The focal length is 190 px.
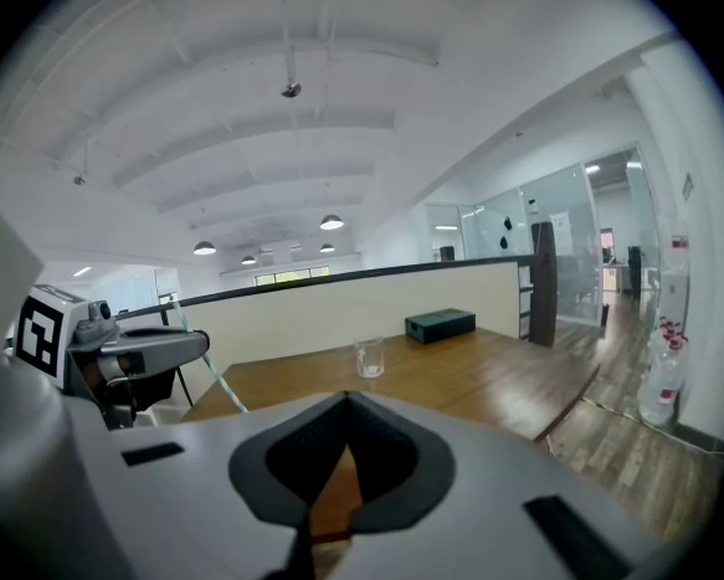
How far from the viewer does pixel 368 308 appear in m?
0.739

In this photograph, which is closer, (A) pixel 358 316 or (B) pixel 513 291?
(A) pixel 358 316

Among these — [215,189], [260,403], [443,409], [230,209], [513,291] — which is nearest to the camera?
[443,409]

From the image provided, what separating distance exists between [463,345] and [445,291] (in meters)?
0.311

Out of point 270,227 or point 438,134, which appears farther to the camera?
point 270,227

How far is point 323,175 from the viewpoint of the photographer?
12.096 feet

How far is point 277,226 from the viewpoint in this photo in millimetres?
4748

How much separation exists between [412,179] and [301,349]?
117.13 inches

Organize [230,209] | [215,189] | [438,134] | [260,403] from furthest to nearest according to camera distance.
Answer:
1. [230,209]
2. [215,189]
3. [438,134]
4. [260,403]

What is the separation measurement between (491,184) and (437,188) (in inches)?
71.27

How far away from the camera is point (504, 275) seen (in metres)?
0.911

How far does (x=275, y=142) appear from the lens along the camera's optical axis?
2529 mm

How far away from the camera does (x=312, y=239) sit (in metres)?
5.113

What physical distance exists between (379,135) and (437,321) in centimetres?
372.5

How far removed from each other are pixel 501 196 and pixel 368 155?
2.795m

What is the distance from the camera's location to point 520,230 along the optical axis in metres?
2.860

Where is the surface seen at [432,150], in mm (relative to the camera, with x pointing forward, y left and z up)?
(2077, -937, 1816)

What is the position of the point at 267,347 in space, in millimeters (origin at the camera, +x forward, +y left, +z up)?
(661, 368, -223)

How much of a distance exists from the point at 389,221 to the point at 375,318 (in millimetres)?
3834

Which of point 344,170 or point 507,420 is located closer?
point 507,420

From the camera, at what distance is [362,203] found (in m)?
4.859

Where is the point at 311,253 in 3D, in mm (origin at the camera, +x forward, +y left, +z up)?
(5131, 1431, 1028)

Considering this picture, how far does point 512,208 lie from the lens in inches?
115.54
